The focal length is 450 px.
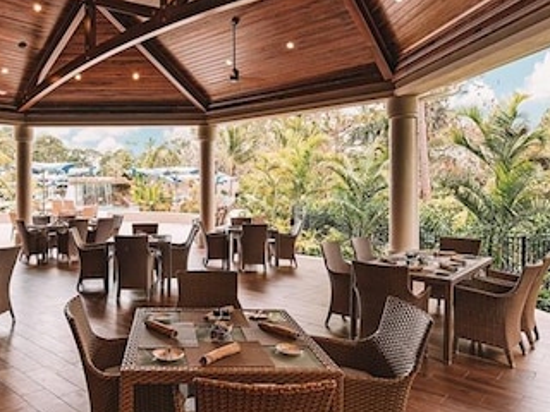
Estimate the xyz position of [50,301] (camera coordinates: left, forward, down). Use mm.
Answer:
(3254, 6059, 1388)

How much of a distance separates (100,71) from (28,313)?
607cm

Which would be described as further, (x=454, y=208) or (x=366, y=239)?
(x=454, y=208)

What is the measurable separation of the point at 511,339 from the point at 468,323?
1.13 ft

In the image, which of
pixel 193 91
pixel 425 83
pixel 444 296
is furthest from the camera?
pixel 193 91

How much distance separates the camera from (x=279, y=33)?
8.18 metres

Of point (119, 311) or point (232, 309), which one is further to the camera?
point (119, 311)

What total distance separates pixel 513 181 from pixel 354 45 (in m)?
3.51

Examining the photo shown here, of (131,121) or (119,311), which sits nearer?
(119,311)

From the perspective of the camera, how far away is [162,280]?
693 cm

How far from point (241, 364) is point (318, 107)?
25.9 feet

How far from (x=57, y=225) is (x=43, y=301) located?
12.8ft

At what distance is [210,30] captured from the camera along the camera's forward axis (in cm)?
834

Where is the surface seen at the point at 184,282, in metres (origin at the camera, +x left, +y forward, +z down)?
(0.77, 3.68, 0.63)

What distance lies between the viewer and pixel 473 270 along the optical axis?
213 inches

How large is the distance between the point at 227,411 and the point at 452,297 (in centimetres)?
364

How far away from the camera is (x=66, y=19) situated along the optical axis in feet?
25.6

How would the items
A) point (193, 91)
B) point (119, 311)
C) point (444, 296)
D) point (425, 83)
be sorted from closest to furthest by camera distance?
point (444, 296), point (119, 311), point (425, 83), point (193, 91)

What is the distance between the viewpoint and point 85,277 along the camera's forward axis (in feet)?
21.6

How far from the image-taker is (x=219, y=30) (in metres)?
8.30

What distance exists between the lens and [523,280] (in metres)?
4.75

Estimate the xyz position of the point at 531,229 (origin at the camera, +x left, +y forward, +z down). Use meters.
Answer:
(-4.16, 8.85, 0.38)

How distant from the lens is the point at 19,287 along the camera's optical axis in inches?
266
